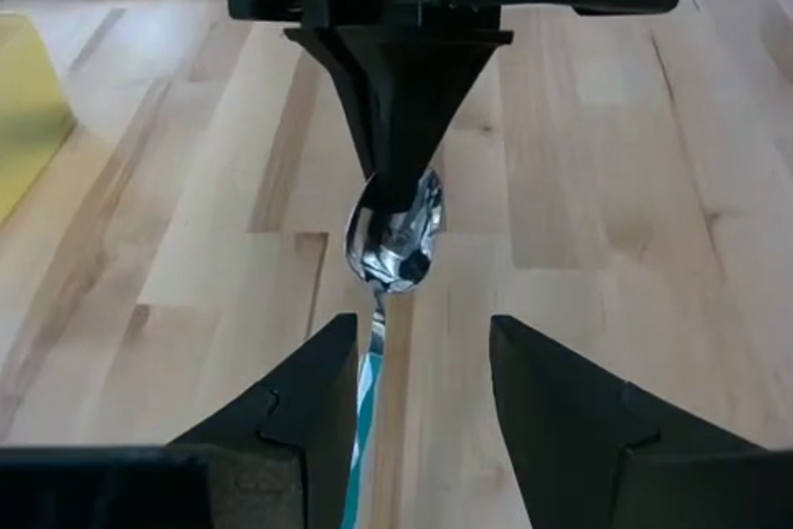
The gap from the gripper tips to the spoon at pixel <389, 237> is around 106 mm.
